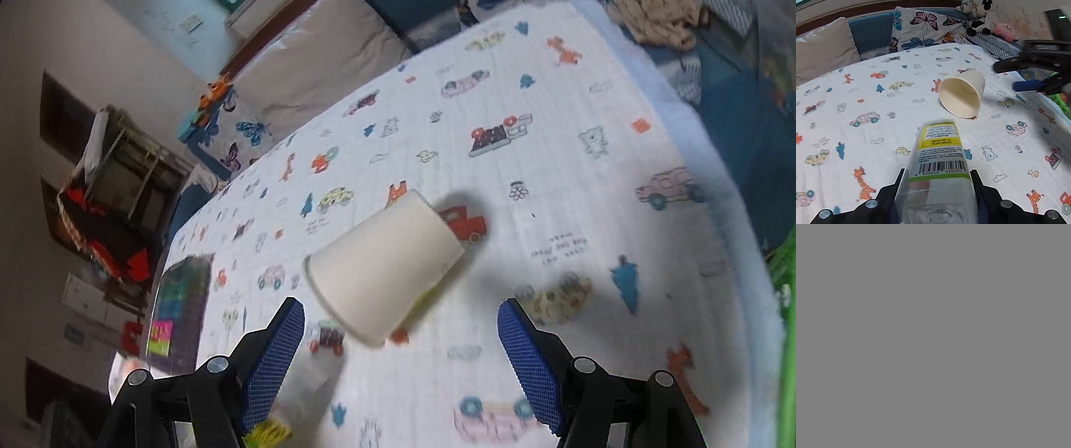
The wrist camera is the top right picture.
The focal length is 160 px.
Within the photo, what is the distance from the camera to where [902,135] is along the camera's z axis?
24.4 cm

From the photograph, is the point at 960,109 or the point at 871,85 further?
the point at 871,85

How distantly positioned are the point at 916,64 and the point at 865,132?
246 mm

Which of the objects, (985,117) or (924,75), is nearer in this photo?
(985,117)

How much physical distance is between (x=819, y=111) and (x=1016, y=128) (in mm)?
385

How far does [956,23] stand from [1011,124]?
3.771 ft

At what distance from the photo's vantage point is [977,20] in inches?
47.64

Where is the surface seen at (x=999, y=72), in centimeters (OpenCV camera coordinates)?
(9.1, -5.8, 21.2)

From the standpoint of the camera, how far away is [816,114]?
0.273 metres

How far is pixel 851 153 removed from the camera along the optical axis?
214 mm

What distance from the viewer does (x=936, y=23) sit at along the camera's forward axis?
1.078m

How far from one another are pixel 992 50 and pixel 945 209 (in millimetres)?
1246

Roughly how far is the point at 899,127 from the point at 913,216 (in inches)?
7.39

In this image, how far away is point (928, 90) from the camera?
1.090 ft

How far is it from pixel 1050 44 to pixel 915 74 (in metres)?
0.295

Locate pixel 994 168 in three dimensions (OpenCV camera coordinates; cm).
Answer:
(8.5, 7.7, 20.6)

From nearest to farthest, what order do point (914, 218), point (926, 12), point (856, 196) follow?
point (914, 218)
point (856, 196)
point (926, 12)

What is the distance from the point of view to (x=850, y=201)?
6.38 inches

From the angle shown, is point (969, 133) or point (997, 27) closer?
point (969, 133)

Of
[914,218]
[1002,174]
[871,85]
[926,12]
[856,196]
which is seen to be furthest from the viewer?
[926,12]

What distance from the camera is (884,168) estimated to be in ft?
0.657

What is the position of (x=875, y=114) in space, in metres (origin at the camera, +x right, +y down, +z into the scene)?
(-0.102, 0.002, 0.275)

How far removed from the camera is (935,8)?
1.227 metres
